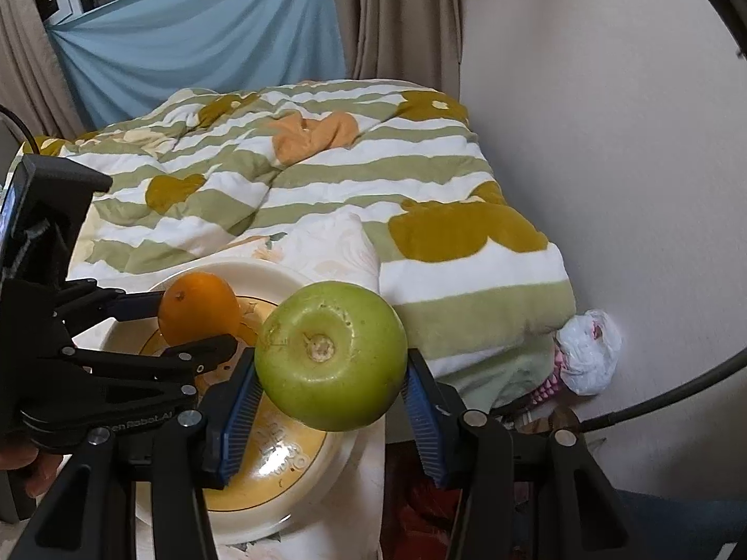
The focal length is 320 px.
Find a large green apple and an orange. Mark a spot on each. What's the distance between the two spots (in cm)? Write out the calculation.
Large green apple: at (333, 347), depth ≈ 9.2 cm
Orange: at (199, 306), depth ≈ 19.0 cm
Gap across the image ≈ 8.3 cm
Depth gap = 19.0 − 9.2 = 9.8 cm
Total distance = √(gap across the image² + depth gap²) = √(8.3² + 9.8²) = 12.8 cm
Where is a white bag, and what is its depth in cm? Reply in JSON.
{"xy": [588, 339], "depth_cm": 43.4}
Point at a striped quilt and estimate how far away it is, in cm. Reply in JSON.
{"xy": [315, 167], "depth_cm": 67.9}
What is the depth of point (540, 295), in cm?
33.3
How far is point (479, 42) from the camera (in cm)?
72.0
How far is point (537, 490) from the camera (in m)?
0.053
